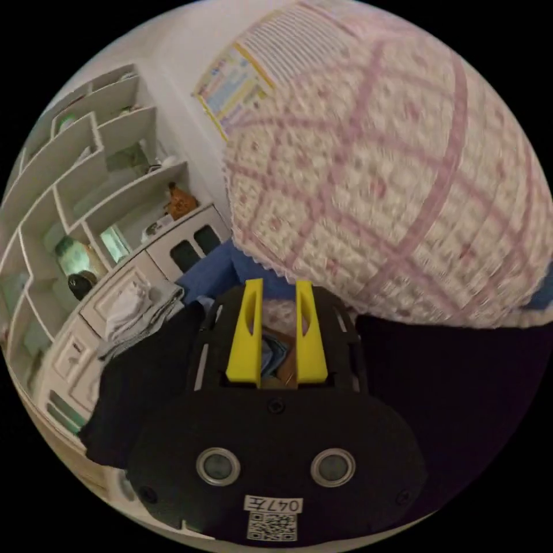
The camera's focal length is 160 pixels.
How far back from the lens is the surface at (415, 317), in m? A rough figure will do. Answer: 0.32
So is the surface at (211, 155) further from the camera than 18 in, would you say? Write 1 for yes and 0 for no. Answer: 1
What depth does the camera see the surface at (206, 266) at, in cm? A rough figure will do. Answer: 84
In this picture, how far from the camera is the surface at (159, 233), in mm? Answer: 1004
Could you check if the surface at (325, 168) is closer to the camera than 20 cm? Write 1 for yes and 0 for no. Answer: 0
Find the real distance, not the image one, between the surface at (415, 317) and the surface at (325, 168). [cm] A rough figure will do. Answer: 44
